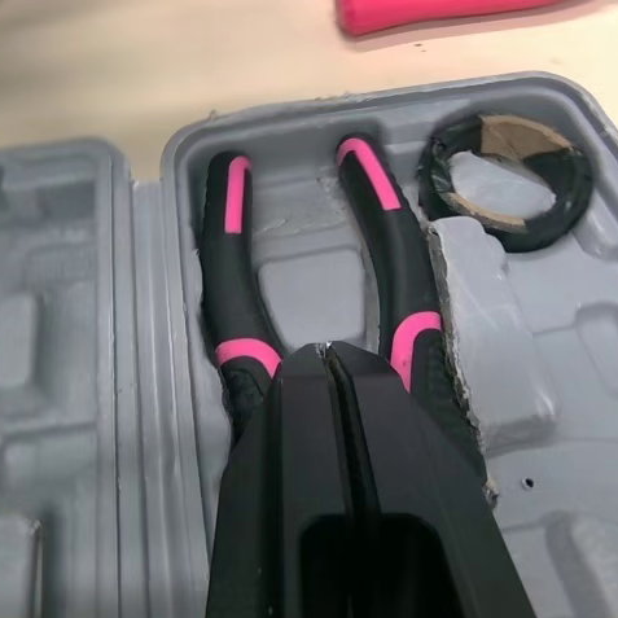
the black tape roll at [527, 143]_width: 0.045 m
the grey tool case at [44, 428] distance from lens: 0.115 m
